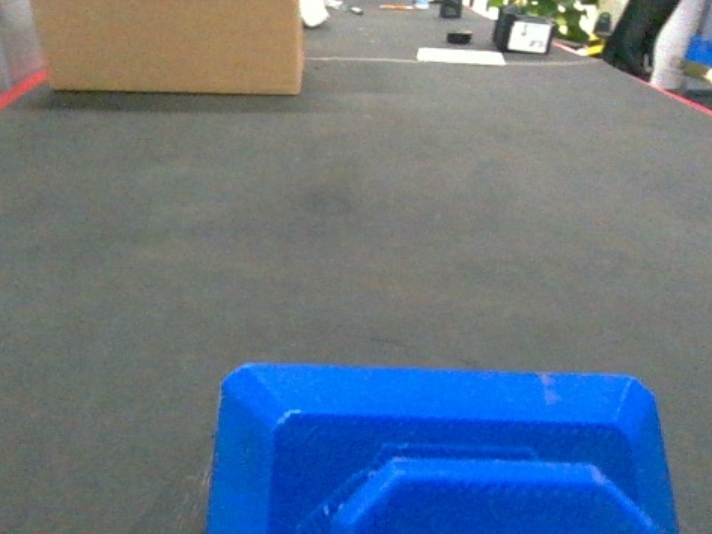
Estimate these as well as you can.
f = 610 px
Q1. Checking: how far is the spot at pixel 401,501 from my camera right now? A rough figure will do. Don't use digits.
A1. Two inches.

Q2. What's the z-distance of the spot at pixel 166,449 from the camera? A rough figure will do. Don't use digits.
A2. Fifteen inches.

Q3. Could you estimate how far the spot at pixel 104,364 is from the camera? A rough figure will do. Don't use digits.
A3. Eighteen inches.

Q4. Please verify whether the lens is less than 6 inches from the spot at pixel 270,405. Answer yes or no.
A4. Yes.

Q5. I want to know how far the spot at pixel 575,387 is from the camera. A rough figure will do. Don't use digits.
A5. Three inches.

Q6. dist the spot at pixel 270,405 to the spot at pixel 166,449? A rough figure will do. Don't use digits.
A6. Fourteen inches.

